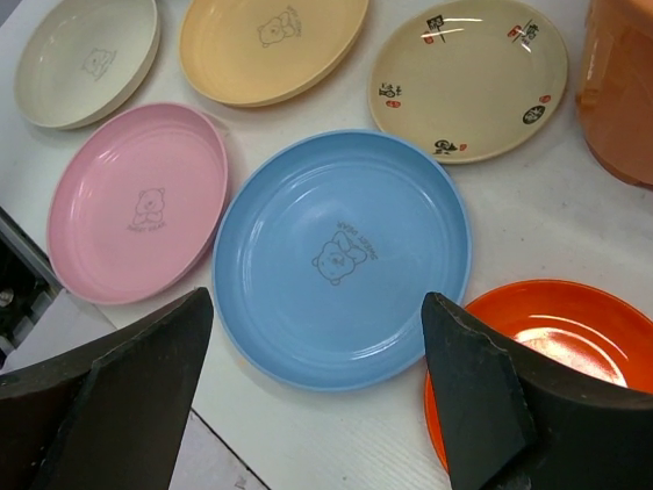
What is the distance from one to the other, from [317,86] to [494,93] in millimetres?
156

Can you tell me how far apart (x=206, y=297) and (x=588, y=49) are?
0.251 metres

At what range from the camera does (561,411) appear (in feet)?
0.189

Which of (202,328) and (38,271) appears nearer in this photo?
(202,328)

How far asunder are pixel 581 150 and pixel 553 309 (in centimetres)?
11.9

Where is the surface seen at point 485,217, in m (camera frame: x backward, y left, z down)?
(-0.329, -0.116, -0.020)

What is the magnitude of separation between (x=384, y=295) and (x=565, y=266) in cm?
12.5

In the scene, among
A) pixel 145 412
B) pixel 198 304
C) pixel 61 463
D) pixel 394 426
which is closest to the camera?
pixel 61 463

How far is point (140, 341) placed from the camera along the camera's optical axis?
0.097m

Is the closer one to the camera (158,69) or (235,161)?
(235,161)

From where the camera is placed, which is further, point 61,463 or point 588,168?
point 588,168

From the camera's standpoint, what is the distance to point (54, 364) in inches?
3.38

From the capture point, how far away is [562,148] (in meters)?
0.325

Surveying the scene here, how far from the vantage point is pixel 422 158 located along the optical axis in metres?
0.334

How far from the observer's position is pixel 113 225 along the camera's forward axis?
443 millimetres

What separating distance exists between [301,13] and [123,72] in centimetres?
21.4

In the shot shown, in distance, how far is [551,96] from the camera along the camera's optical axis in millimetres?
327

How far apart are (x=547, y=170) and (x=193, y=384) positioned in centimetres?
29.2

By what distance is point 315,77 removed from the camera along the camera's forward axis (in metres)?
0.392

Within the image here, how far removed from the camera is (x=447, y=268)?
0.318 m

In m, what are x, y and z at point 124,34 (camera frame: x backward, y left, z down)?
(-0.530, 0.234, -0.244)

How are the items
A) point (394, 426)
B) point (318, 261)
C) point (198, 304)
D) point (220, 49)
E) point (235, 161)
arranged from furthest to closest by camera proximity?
point (220, 49) → point (235, 161) → point (318, 261) → point (394, 426) → point (198, 304)

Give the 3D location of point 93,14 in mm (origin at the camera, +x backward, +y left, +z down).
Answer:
(-554, 282, -279)
